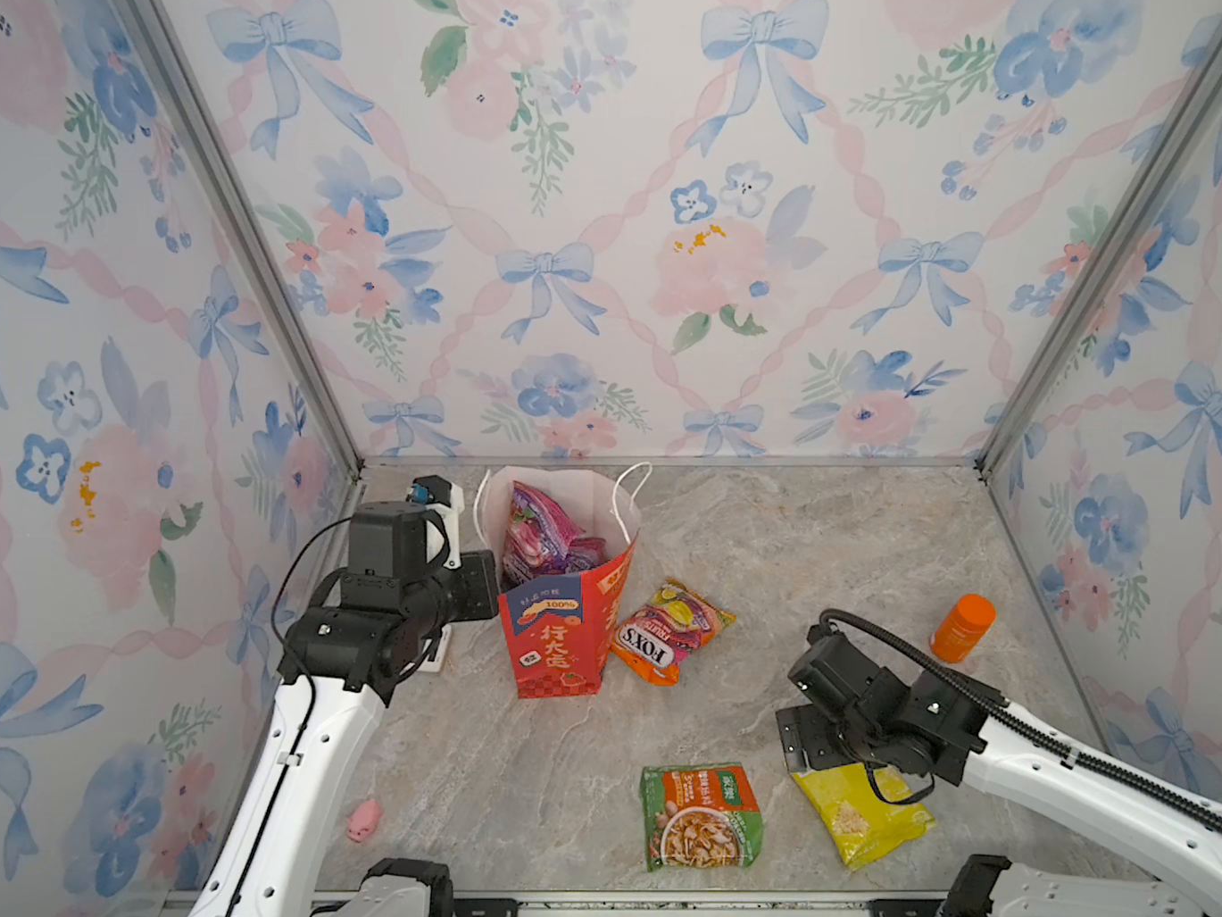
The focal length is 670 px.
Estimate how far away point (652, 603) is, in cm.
102.5
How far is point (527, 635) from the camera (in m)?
0.810
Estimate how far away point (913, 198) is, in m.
0.908
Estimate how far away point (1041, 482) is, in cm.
112.6
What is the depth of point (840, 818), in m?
0.816
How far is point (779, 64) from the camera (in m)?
0.792
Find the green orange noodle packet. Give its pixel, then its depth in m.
(697, 816), 0.833 m
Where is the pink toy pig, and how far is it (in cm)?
(361, 823), 81.5 cm
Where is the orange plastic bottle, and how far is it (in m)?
(956, 636), 0.928 m
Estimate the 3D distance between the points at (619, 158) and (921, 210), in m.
0.423
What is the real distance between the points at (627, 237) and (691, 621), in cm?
56.0
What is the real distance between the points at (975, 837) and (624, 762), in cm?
44.4
